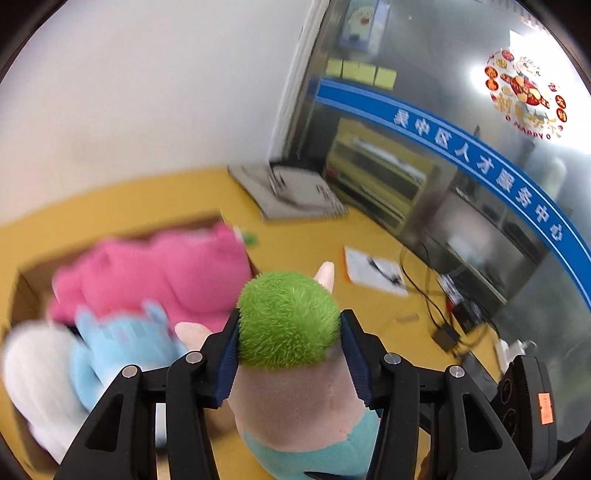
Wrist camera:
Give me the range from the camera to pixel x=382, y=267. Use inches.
That's 22.3 inches.

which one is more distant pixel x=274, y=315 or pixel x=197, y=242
My answer is pixel x=197, y=242.

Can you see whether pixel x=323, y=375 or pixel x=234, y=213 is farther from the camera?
Pixel x=234, y=213 is the farther one.

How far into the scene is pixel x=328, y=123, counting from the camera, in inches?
Close to 32.0 inches.

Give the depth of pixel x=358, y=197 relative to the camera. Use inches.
Maybe 32.6 inches.

